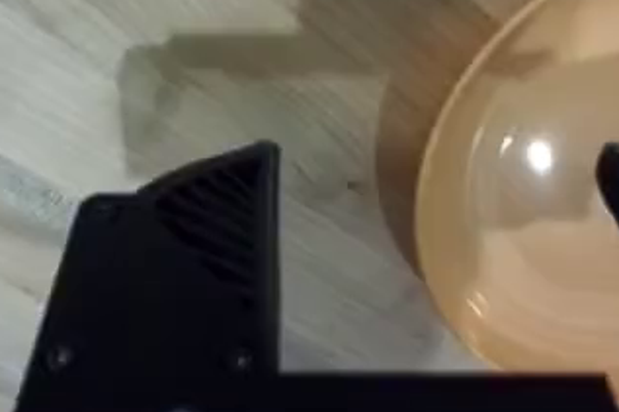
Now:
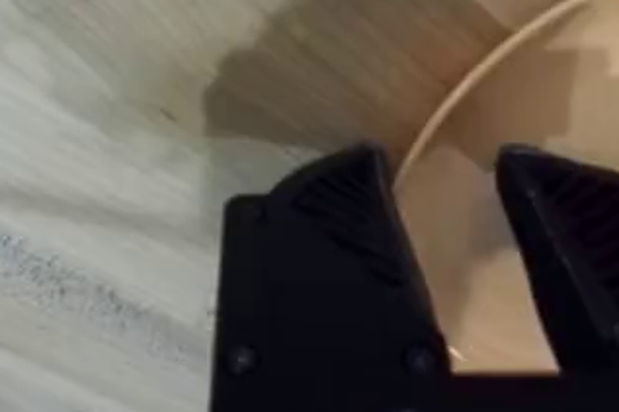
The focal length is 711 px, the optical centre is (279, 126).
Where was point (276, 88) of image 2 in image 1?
[284, 58]
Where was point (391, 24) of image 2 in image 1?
[377, 0]
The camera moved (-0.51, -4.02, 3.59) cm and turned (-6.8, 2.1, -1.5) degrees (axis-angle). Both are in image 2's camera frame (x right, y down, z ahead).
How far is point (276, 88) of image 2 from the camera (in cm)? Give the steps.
In image 1: (284, 58)
Lens distortion: small
With the camera's turn undone = (284, 58) rotated by (6.8, -2.1, 1.5) degrees = (261, -29)
Shift in y = -29 - 88 = -117 px
Pixels from centre = -29 - 126 = -155 px
Depth = (focal length * move down - pixels from centre * move ahead) / shift = (711 * (-4.02) - (-155) * 3.59) / (-117) = (-2858.22 - (-556.45)) / (-117) = -2301.77 / (-117) = 19.7 cm
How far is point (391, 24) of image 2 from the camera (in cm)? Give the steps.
In image 1: (377, 0)
Lens distortion: small
With the camera's turn undone = (377, 0) rotated by (6.8, -2.1, 1.5) degrees = (357, -86)
Shift in y = -86 - 24 = -110 px
Pixels from centre = -86 - 126 = -212 px
Depth = (focal length * move down - pixels from centre * move ahead) / shift = (711 * (-4.02) - (-212) * 3.59) / (-110) = (-2858.22 - (-761.08)) / (-110) = -2097.14 / (-110) = 19.1 cm
